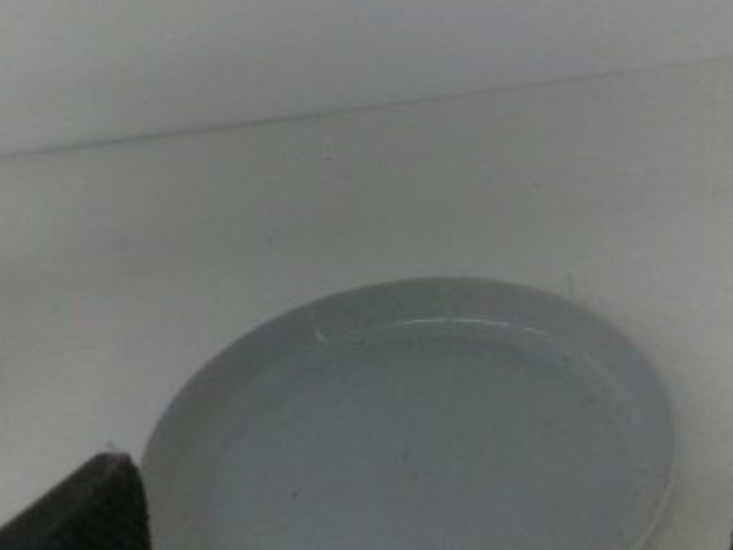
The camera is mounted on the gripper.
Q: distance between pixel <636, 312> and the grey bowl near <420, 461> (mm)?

124

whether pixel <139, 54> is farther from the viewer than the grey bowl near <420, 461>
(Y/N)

Y

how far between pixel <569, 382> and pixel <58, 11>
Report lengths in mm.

407

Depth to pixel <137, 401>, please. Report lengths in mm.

401

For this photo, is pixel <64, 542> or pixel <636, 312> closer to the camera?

pixel <64, 542>

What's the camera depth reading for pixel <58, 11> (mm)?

596

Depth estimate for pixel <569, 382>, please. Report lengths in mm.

365

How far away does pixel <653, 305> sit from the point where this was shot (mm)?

406

